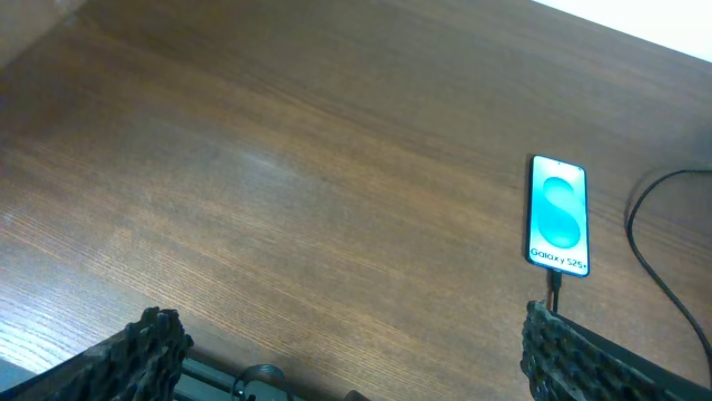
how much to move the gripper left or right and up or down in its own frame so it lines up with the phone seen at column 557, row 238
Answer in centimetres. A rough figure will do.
right by 25, then down by 16
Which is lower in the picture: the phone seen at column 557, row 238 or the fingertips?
the fingertips
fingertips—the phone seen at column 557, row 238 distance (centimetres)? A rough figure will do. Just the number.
42
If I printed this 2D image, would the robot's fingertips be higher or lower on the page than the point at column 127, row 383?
higher
